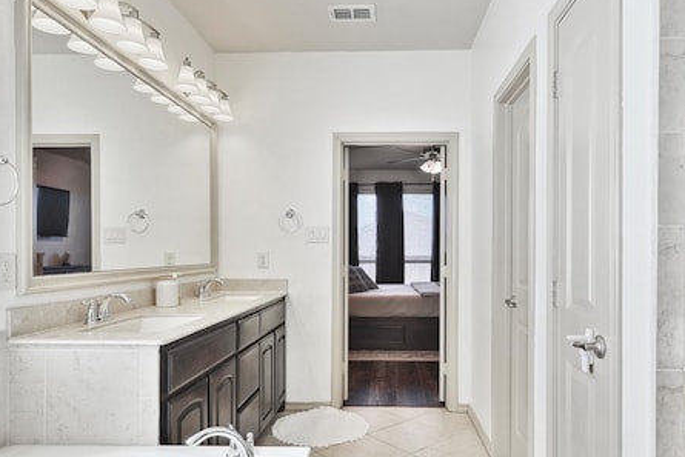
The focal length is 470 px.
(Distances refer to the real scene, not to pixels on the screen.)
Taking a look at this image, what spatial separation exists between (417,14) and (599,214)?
2205 millimetres

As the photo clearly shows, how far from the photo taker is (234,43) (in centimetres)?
360

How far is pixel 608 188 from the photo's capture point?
1.26 m

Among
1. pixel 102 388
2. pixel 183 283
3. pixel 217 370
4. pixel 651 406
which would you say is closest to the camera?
pixel 651 406

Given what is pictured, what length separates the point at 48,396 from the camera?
5.58ft

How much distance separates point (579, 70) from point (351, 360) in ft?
12.4

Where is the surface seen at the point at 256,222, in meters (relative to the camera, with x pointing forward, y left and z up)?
(3.65, 0.64, 0.04)

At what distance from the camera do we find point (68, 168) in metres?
2.09

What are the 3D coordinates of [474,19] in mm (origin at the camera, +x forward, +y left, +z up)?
(3095, -876, 1370)

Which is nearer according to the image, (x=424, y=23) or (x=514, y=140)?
(x=514, y=140)

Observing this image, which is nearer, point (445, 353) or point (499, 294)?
point (499, 294)

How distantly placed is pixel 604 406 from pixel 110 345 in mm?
1608

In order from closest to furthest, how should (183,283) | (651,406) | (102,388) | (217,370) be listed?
(651,406) → (102,388) → (217,370) → (183,283)

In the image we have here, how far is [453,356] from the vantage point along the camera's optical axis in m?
3.41

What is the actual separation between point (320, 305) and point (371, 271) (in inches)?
157

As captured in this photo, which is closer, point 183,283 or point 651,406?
point 651,406

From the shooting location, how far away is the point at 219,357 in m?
2.25

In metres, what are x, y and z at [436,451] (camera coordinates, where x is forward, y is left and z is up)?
(2.74, -0.56, -1.34)

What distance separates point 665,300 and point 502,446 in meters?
1.90

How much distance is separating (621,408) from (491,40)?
233 centimetres

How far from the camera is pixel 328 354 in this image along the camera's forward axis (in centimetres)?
353

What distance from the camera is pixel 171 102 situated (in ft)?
9.81

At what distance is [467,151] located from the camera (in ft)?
11.4
